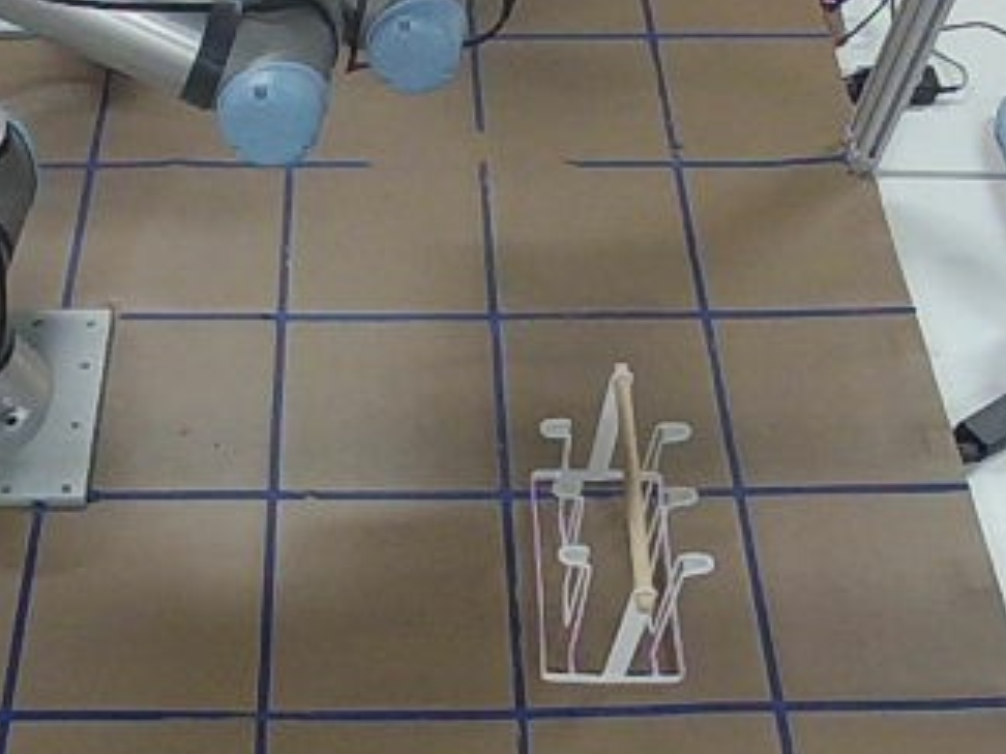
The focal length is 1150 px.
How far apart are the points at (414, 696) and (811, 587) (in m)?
0.406
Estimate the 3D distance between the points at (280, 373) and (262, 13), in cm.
47.8
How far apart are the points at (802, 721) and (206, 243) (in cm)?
84.5
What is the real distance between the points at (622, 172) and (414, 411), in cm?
44.3
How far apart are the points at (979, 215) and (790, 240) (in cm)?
32.0
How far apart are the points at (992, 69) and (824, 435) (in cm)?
79.7
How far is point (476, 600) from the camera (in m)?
1.117
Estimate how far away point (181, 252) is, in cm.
134.8
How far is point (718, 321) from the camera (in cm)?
128.7
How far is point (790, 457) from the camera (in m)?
1.199
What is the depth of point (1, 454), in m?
1.188
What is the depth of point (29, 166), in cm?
115.5
